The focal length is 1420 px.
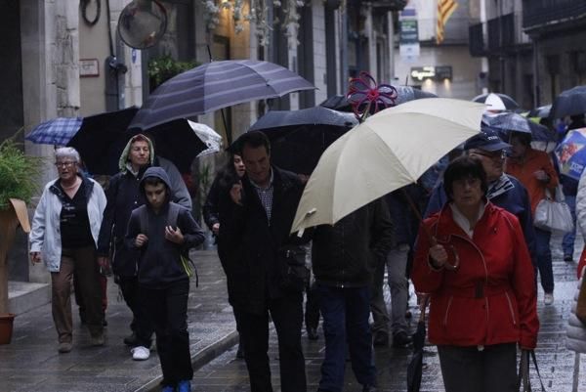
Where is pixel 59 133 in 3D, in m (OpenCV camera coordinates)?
(-2.22, -0.59, 13.45)

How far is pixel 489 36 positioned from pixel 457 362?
183 feet

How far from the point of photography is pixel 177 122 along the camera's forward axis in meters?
11.9

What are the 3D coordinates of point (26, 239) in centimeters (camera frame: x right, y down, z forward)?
(-289, 47, 1540)

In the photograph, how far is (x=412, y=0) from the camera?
228ft

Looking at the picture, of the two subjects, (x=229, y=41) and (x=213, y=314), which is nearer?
(x=213, y=314)

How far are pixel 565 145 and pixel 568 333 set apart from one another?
592cm

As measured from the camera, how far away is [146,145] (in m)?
11.1

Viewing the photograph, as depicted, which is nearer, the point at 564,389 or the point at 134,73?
the point at 564,389

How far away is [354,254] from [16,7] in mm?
7404

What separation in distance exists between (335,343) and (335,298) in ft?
1.01

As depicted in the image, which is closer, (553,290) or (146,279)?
(146,279)

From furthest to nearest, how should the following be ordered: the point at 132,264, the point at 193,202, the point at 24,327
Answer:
the point at 193,202 > the point at 24,327 > the point at 132,264

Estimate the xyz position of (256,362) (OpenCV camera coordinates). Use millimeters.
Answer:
(-220, 997, 8523)

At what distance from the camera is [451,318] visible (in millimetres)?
6918

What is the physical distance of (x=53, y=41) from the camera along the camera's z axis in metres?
15.6

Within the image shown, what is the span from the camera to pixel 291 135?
11156 millimetres

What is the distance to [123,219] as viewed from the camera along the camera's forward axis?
11.1 metres

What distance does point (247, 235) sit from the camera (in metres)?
8.34

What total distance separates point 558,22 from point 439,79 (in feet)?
80.9

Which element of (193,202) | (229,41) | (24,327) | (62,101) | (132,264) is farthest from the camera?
(229,41)

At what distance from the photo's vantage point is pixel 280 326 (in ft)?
27.4

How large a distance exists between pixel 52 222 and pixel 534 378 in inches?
166
